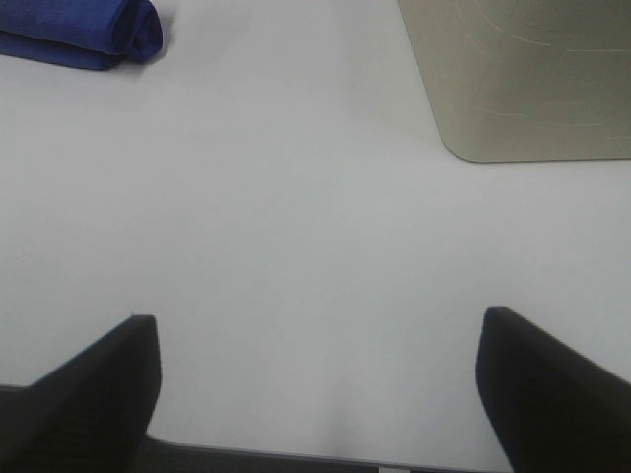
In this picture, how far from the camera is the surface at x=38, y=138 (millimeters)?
425 millimeters or so.
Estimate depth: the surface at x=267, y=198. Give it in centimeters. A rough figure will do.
Its depth is about 41 centimeters.
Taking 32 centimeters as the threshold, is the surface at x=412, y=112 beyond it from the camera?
Yes
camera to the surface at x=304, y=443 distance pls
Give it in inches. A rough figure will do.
Its depth is about 12 inches.
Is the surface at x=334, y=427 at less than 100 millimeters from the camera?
No
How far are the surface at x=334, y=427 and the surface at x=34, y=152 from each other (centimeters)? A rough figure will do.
The distance is about 33 centimeters.
